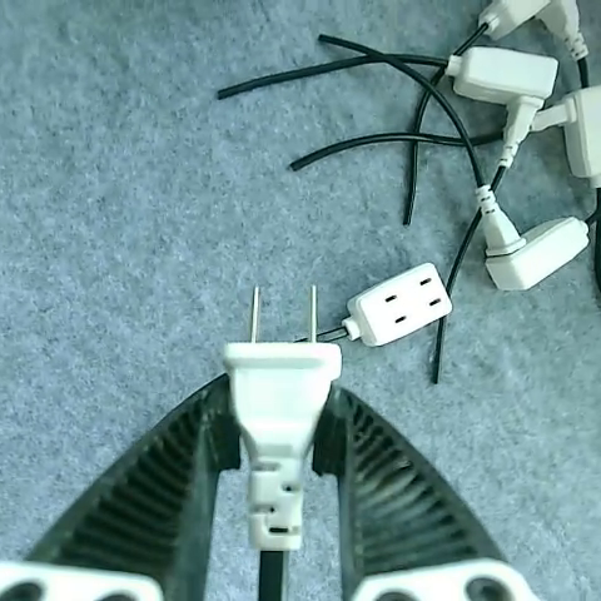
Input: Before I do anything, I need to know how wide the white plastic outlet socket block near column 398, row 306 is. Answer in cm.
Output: About 3.0 centimeters, judging by the image.
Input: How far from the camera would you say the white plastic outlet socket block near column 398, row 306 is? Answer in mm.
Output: 287 millimeters, roughly.
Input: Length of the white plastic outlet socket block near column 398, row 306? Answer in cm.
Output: Roughly 5.6 centimeters at its longest.
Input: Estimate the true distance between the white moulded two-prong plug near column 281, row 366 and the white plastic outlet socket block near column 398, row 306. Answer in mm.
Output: It's about 174 millimeters.
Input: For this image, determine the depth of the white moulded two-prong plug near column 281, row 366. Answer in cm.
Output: 12.1 centimeters, roughly.
